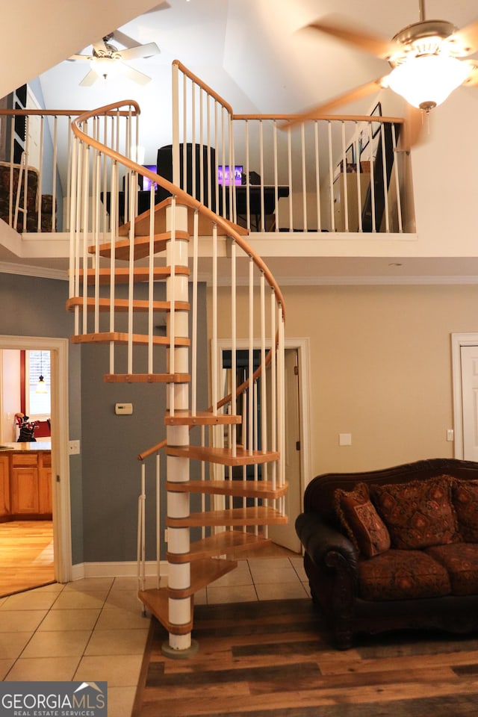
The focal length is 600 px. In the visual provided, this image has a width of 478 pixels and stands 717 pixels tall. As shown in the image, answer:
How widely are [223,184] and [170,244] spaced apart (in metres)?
1.24

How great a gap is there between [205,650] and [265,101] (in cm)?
588

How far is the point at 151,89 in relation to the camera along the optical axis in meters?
7.00

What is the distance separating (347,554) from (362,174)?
3434mm

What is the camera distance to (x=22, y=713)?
2867mm

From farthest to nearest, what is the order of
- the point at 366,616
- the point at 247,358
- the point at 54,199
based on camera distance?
the point at 247,358 → the point at 54,199 → the point at 366,616

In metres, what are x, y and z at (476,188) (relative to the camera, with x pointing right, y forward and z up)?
(1.89, 4.75, 1.35)

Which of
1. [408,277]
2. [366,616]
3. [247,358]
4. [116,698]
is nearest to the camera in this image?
[116,698]

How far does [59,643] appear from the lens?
3.79 meters

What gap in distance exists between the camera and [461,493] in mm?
4492

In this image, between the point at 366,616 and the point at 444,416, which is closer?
the point at 366,616

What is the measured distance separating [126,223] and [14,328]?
150 cm

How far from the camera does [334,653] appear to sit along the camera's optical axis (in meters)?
3.61

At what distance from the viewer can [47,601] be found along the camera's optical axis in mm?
4574

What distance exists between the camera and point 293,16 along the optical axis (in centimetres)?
546

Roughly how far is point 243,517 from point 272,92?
509 centimetres

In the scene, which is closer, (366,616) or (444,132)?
(366,616)

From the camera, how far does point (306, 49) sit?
5.75m

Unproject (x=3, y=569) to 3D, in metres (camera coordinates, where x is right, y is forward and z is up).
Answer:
(-2.12, 5.37, -1.90)

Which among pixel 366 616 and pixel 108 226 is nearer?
pixel 366 616

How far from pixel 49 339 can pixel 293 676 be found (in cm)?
318

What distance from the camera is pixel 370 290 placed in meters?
5.69

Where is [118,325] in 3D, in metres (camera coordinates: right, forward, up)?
(-1.07, 5.29, 0.29)
